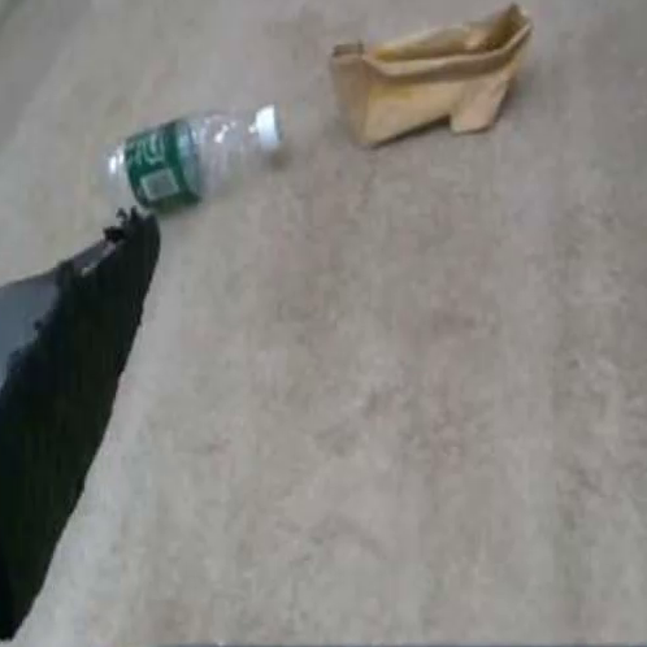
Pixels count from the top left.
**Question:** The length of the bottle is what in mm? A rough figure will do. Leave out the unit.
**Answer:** 181

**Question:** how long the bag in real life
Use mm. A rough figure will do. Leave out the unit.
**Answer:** 171

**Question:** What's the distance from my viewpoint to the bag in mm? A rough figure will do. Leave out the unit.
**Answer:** 594

